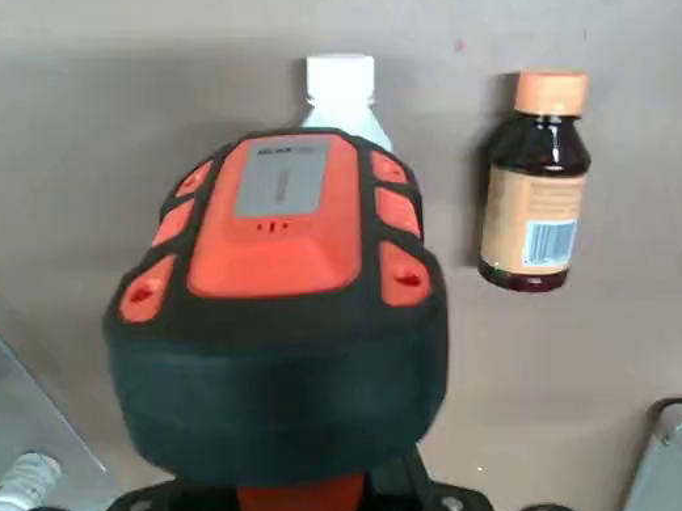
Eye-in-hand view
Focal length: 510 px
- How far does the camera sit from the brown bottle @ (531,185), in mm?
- about 225 mm
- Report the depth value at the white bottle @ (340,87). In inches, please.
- about 8.4 in
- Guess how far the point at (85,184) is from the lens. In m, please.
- about 0.263 m
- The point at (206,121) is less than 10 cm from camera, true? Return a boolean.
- false
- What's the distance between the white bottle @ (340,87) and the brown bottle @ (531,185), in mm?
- about 94 mm
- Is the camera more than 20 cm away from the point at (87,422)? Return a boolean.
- true
